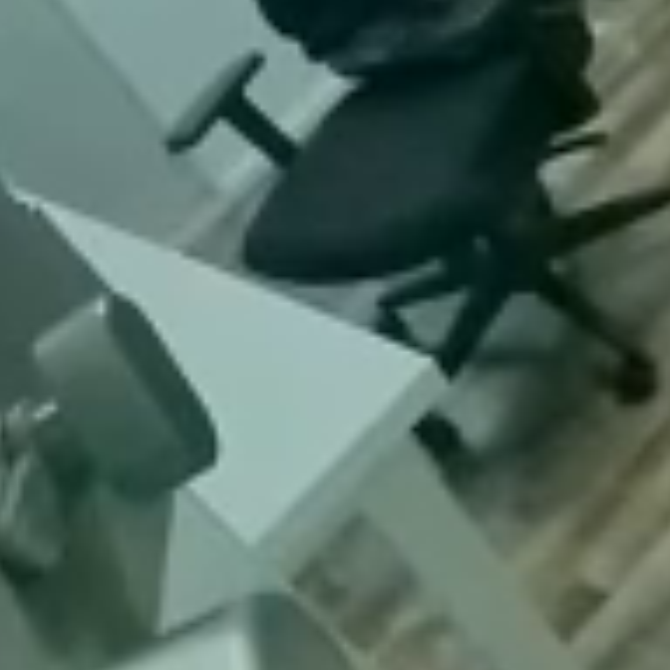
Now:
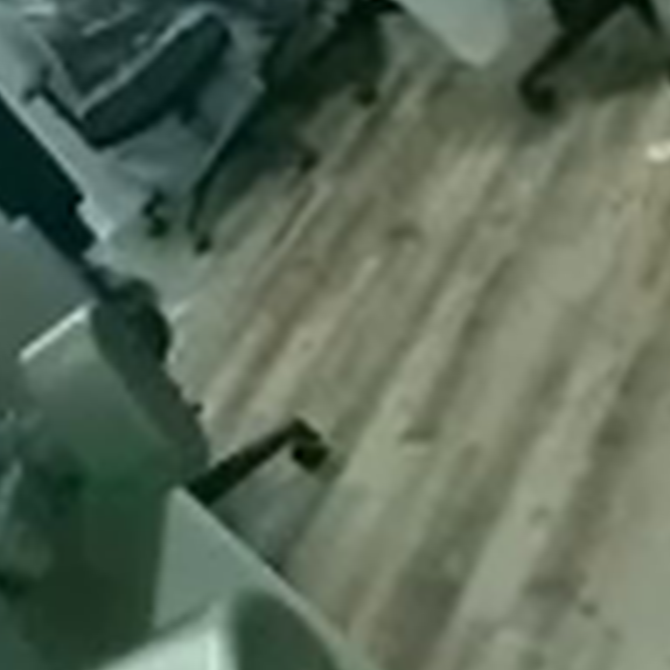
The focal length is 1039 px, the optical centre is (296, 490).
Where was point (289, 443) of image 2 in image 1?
out of view
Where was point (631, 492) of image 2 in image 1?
out of view
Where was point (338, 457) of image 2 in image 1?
out of view
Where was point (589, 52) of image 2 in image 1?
out of view
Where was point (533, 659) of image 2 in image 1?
out of view
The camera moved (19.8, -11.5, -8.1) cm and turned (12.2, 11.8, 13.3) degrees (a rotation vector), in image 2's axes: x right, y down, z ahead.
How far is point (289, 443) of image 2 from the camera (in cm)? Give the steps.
In image 1: out of view, so can't triangulate
Depth by eye: about 181.8 cm
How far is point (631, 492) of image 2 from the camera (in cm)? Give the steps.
In image 1: out of view, so can't triangulate
Depth by eye: about 133.0 cm
